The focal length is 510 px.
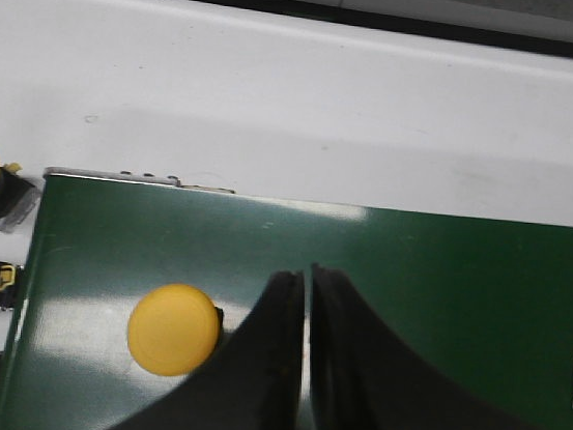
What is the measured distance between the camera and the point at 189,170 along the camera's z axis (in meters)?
0.379

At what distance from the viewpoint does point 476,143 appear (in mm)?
408

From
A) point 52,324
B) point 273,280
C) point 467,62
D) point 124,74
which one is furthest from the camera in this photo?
point 467,62

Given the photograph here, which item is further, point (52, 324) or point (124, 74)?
point (124, 74)

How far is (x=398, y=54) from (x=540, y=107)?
129 millimetres

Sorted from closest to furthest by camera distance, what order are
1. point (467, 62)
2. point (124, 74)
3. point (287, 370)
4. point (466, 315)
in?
point (287, 370), point (466, 315), point (124, 74), point (467, 62)

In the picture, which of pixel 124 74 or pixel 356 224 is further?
pixel 124 74

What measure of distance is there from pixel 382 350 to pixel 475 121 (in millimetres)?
375

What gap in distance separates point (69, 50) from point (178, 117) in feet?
0.327

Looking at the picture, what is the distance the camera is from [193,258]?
0.980 feet

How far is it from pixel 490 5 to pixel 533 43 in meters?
0.083

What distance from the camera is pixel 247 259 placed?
0.989 ft

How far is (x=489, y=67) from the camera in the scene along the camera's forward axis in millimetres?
430

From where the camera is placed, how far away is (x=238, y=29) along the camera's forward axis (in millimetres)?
415

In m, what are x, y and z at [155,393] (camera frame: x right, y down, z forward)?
(-0.069, 0.094, 0.280)

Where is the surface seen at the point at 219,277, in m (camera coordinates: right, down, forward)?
(-0.039, 0.036, 0.298)

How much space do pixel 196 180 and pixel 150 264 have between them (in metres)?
0.099

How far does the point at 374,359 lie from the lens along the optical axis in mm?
78

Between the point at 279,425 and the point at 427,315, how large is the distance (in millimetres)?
252

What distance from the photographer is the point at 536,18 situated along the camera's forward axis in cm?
40.4

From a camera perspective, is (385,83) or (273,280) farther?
(385,83)

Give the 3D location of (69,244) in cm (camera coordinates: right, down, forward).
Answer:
(-12.1, 1.6, 29.3)

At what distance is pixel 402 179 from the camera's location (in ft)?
1.289
